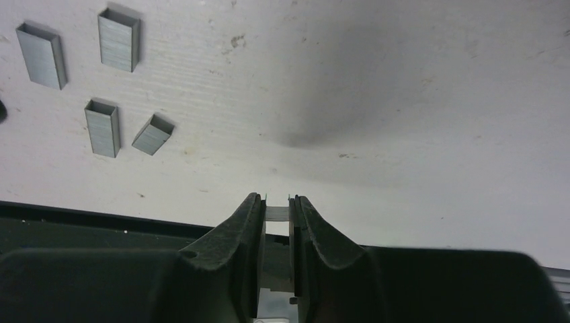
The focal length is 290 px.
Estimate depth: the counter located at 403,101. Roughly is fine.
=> around 14 centimeters
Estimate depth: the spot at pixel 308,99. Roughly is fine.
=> around 14 centimeters
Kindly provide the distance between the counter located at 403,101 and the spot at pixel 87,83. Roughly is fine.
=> around 15 centimeters
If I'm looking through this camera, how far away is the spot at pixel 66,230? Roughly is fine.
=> around 27 centimeters
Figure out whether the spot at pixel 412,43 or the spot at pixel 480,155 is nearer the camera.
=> the spot at pixel 412,43
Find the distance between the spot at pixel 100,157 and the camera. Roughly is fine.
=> around 18 centimeters
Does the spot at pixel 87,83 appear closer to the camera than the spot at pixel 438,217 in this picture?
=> yes
